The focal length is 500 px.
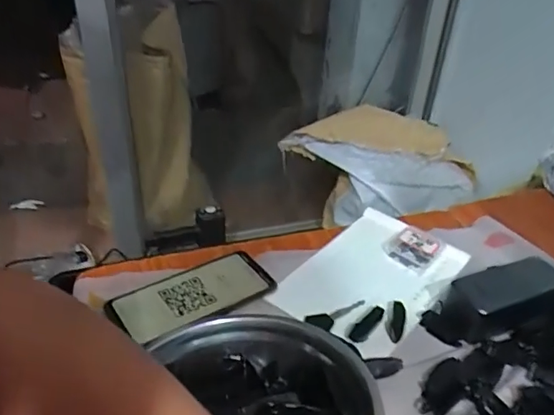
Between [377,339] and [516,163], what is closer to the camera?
[377,339]

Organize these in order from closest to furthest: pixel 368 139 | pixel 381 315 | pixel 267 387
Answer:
pixel 267 387 < pixel 381 315 < pixel 368 139

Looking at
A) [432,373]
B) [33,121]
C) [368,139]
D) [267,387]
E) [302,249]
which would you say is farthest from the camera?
[33,121]

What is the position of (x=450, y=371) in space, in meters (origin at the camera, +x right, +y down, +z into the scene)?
(0.163, 0.154, 0.453)

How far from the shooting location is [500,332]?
1.596 ft

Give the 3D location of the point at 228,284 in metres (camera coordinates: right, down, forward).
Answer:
(-0.052, 0.083, 0.527)

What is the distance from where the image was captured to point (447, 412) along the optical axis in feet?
1.388

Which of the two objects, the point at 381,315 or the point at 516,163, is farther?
the point at 516,163

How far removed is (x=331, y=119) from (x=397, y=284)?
760mm

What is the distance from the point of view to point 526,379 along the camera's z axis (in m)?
0.445

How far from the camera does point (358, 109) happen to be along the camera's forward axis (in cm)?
125.0

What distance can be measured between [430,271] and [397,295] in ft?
0.206

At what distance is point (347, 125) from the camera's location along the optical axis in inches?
49.84

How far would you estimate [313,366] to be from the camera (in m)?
0.419

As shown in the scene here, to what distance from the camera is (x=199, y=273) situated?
53.9 cm

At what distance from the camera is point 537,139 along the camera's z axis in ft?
5.577

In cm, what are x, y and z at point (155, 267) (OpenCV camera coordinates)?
(-13.9, 6.9, 57.2)

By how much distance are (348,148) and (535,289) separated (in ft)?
2.455

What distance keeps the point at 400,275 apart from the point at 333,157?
2.319 ft

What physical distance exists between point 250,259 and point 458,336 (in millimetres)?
239

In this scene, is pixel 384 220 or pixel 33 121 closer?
pixel 384 220

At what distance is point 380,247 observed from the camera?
0.601 metres

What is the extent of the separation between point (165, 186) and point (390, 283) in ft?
3.275
